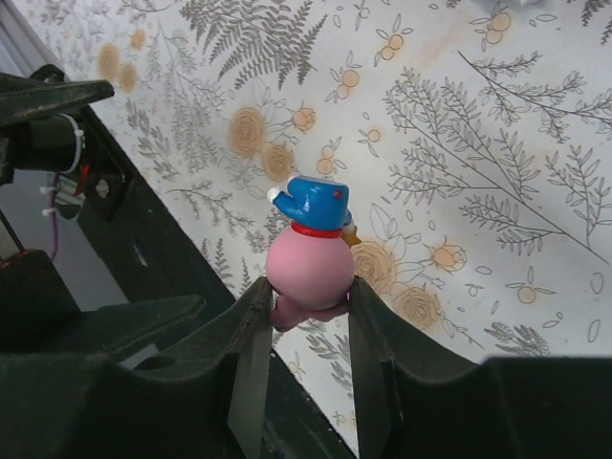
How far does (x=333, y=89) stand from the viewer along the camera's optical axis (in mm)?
283

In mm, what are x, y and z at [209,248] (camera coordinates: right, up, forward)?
(-85, -17, 365)

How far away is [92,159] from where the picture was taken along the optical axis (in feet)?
1.488

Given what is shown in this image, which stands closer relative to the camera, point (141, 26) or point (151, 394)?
point (151, 394)

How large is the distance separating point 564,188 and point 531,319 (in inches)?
2.85

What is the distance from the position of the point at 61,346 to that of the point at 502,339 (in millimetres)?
224

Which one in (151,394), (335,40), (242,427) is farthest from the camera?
(335,40)

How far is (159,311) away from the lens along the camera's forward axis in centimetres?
18.1

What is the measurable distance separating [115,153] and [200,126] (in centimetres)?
13.4

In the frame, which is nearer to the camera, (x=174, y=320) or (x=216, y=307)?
(x=174, y=320)

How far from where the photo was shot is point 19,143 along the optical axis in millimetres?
403

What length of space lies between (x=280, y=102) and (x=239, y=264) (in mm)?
134

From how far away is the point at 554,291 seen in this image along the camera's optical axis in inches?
8.41

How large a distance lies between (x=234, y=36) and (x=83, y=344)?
25.9 centimetres

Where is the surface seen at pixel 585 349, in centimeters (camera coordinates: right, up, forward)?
(14.5, -6.2, 20.7)

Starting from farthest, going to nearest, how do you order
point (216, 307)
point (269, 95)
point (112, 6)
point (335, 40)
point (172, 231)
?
point (112, 6)
point (172, 231)
point (216, 307)
point (269, 95)
point (335, 40)

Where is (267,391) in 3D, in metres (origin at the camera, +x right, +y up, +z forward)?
(-0.010, -0.042, 0.107)

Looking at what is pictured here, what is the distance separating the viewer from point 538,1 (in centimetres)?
21.0

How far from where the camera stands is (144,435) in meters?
0.041

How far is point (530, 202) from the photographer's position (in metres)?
0.218

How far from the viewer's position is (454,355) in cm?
7.7

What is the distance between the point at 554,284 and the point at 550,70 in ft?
0.366

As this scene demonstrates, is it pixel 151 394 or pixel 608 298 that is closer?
pixel 151 394
